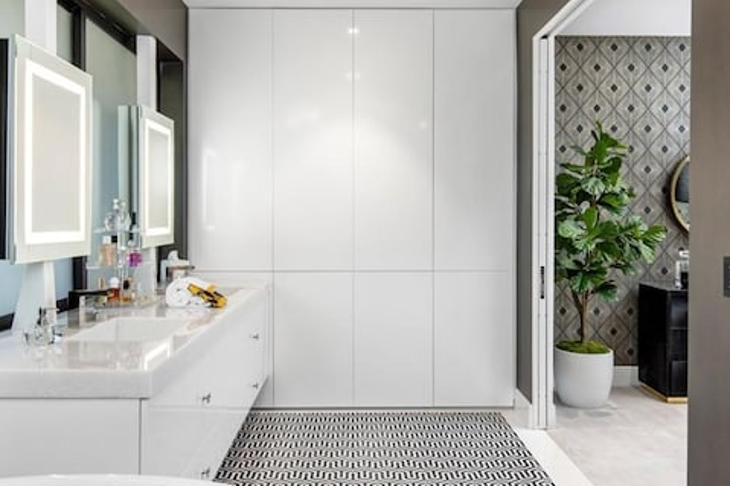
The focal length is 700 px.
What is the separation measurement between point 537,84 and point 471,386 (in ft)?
6.08

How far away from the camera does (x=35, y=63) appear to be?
2.16 meters

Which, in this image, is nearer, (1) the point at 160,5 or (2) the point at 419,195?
(1) the point at 160,5

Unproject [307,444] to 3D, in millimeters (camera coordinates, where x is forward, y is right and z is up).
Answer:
(3738, -305, -1053)

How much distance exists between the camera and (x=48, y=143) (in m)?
2.26

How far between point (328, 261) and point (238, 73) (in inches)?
50.2

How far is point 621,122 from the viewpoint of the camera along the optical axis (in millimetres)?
4990

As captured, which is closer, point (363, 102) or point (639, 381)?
point (363, 102)

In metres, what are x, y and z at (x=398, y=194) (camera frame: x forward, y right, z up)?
(4.31, 0.20, 0.30)

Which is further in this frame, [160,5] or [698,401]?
[160,5]

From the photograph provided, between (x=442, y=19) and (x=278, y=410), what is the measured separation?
261 cm

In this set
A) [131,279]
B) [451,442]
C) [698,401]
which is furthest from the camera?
[451,442]

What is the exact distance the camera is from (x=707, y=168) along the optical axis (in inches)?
78.2

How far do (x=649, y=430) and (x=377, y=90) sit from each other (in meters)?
2.52

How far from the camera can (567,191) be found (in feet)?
14.7

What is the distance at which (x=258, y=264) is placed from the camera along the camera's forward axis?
4.31 meters

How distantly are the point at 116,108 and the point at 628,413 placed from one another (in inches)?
136

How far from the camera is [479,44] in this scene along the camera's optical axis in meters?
4.30

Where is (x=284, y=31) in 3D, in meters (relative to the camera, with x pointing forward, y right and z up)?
(4.25, -0.50, 1.30)

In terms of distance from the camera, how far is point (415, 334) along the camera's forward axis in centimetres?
437

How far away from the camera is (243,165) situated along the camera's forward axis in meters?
4.29

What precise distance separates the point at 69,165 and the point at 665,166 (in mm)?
4109

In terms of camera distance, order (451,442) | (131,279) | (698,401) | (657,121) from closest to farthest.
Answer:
(698,401)
(131,279)
(451,442)
(657,121)
